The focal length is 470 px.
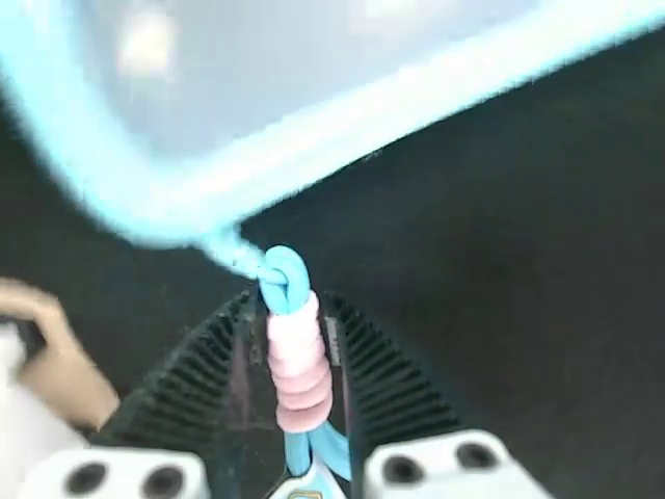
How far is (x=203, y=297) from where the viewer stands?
0.170 meters

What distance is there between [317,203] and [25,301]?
0.101 meters

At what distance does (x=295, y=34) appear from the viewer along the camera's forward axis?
0.442 feet

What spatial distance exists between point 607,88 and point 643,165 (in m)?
0.033

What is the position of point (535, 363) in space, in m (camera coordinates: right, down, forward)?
(0.086, 0.049, 0.195)

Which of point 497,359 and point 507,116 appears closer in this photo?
point 507,116

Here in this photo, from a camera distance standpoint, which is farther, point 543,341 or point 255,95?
point 543,341

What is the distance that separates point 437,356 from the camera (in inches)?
7.49

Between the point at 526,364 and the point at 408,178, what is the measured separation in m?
0.097

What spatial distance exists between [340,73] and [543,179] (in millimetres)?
80

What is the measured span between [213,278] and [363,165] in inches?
2.58

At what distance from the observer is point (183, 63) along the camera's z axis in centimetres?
13.5

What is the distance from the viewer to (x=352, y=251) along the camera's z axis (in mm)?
168

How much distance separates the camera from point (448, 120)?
15.3 cm

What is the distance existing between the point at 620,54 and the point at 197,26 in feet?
0.427

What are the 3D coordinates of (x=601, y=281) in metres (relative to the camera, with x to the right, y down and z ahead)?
(0.106, 0.014, 0.182)

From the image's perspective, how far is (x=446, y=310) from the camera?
18.2cm

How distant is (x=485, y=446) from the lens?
7.9cm

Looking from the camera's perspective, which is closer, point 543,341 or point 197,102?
point 197,102

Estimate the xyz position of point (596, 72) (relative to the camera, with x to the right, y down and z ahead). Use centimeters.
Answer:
(8.6, -5.5, 15.1)

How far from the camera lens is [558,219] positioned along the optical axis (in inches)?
6.71
